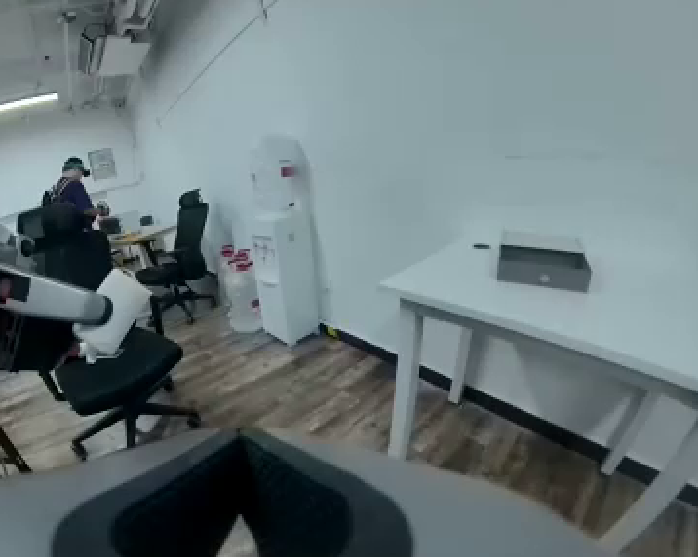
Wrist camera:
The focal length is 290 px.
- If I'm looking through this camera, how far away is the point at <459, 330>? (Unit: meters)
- ~1.321 m
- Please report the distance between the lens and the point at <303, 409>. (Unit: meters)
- ~1.332 m
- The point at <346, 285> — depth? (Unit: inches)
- ~66.6 in
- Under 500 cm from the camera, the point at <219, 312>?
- Yes
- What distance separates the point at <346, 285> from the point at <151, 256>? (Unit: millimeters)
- ~1725 mm
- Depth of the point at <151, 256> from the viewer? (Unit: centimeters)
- ~212.8 cm
